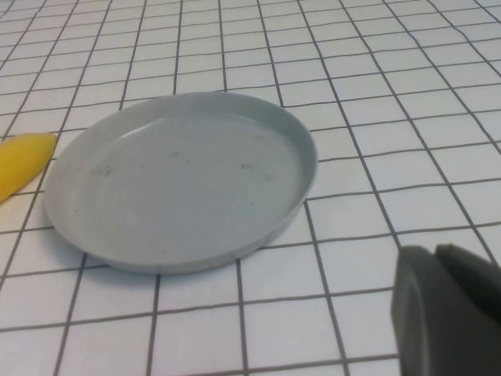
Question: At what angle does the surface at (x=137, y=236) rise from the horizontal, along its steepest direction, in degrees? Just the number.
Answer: 1

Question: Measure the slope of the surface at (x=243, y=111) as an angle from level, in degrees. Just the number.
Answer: 51

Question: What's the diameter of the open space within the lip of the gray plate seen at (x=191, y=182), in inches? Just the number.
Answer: 7.2

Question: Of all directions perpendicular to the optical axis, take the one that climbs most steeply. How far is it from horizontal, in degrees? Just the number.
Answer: 48

